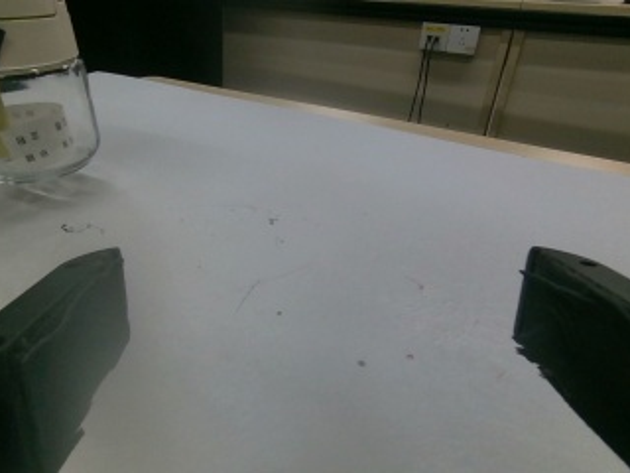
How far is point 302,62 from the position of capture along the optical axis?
1584mm

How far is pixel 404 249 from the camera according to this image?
26.0 centimetres

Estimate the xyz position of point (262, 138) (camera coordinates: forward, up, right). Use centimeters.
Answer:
(40.6, 9.3, -5.0)

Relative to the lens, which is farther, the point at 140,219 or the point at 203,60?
the point at 203,60

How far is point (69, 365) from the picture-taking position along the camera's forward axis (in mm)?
67

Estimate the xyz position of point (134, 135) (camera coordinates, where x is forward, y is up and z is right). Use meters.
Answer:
(0.401, 0.098, -0.174)

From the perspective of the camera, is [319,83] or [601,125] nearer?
[601,125]

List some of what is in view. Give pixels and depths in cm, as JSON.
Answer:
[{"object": "jug", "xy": [14, 119], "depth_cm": 23.5}]

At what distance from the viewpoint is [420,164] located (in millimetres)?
371

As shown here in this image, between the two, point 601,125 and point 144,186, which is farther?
point 601,125

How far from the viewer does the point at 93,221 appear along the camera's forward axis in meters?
0.266

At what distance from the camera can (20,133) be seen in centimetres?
24.0

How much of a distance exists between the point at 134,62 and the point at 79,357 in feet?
3.773

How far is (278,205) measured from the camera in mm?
296

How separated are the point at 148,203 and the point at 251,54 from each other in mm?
1525

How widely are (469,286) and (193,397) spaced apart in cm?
15.0

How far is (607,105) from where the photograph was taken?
1.318 metres

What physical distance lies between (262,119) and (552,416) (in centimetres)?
37.6
